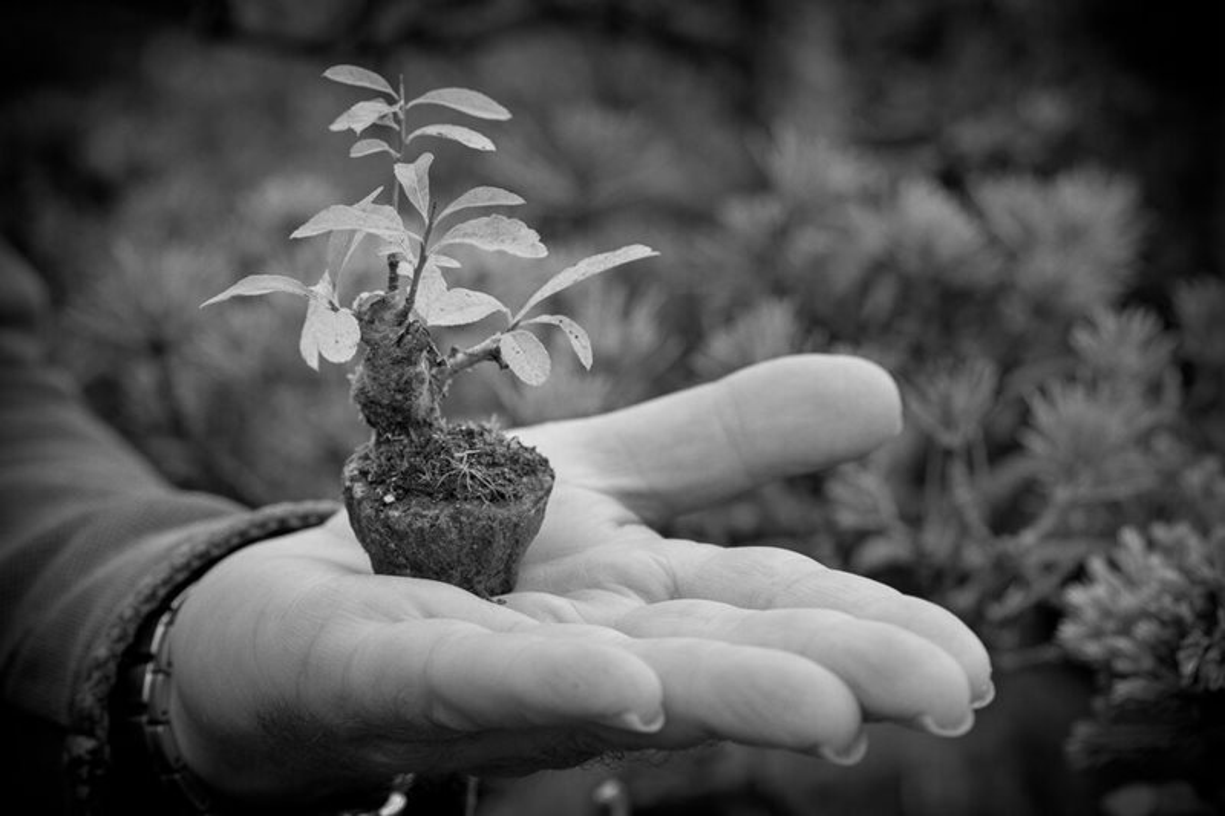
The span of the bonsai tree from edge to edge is 8.7 centimetres.
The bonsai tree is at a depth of 29.5 centimetres.
